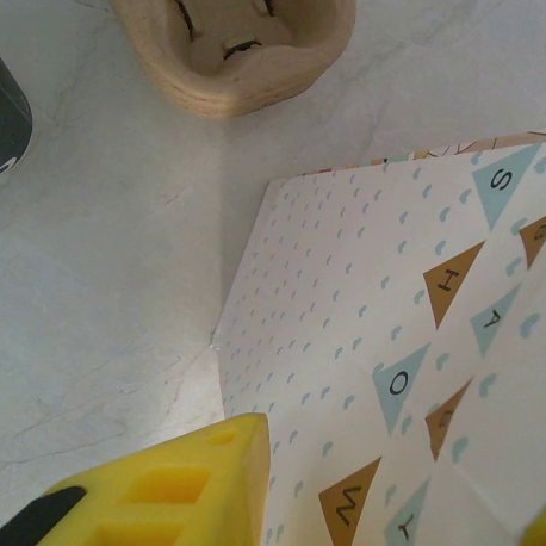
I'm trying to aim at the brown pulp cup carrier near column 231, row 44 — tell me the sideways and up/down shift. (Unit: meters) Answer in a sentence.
Move 0.052m left and 0.067m up to align with the brown pulp cup carrier near column 231, row 44.
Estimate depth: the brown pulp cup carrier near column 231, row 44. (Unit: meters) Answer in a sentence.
It's roughly 0.246m from the lens.
